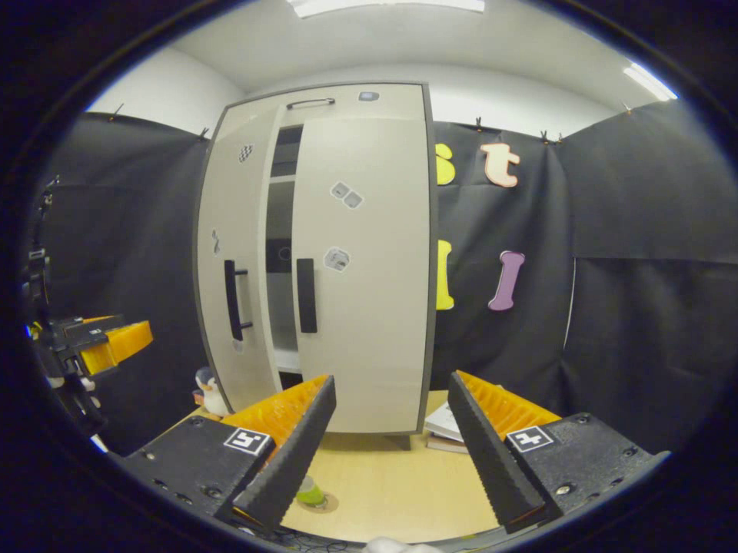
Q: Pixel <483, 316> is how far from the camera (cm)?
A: Somewhere near 95.3 cm.
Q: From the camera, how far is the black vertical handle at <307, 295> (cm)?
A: Maybe 44.2 cm.
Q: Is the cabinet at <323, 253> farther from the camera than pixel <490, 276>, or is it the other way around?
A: It would be pixel <490, 276>.
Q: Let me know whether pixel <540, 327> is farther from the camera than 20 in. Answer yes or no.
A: yes
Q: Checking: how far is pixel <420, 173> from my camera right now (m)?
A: Its depth is about 0.420 m.
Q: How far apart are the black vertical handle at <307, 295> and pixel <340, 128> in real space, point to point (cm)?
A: roughly 39.5 cm
